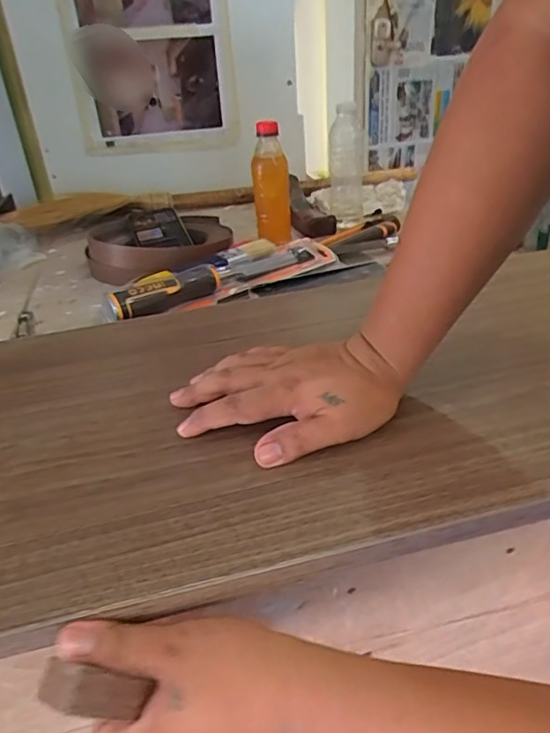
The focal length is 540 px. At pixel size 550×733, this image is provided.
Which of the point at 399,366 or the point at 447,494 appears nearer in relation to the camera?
the point at 447,494

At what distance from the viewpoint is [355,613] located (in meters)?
0.39

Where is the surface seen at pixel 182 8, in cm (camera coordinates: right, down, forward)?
(-17.3, -67.2, 101.1)

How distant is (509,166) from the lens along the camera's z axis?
0.33 meters

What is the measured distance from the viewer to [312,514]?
334mm

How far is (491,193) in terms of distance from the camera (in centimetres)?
34.2

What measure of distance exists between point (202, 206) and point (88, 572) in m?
0.88

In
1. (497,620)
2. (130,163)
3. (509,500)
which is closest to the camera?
(509,500)

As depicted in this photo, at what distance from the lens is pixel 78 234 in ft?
3.18

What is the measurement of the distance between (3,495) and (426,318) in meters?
0.31

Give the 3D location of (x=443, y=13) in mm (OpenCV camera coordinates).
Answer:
(658, -1377, 2104)

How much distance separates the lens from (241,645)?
0.28 meters

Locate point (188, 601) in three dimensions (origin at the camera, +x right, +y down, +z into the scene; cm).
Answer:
(-4.8, 12.9, 29.7)

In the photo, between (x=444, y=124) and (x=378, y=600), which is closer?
(x=444, y=124)

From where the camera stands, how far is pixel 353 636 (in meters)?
0.40

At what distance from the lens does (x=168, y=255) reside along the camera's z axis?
71.5cm

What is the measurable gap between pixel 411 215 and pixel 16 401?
0.35 metres

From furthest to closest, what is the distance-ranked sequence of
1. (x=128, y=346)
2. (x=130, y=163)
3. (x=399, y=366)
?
(x=130, y=163)
(x=128, y=346)
(x=399, y=366)

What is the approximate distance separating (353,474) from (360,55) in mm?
2135

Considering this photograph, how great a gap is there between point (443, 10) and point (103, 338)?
2228 millimetres

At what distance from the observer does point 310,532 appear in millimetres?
321

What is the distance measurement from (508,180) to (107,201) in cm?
80.8

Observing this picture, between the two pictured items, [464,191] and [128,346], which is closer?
[464,191]
